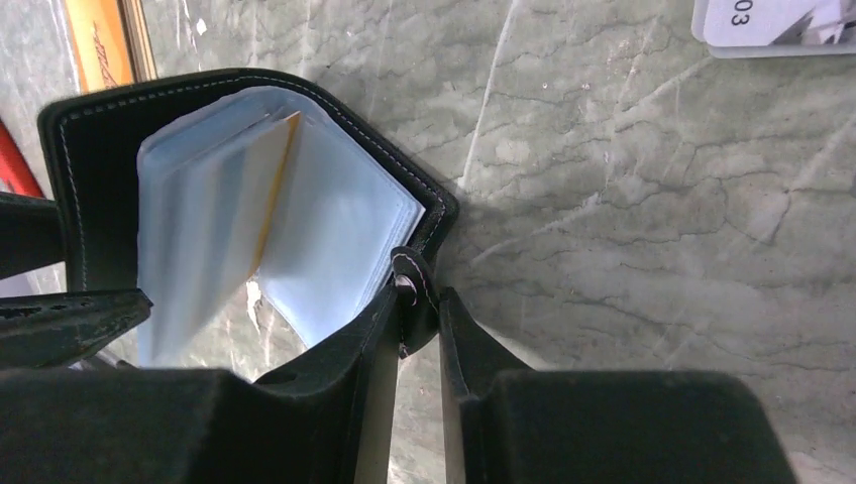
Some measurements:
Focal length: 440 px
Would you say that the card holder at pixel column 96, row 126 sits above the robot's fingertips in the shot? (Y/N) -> Y.
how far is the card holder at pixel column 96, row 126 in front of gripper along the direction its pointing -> 10 mm.
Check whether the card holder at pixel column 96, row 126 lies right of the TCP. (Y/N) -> N.
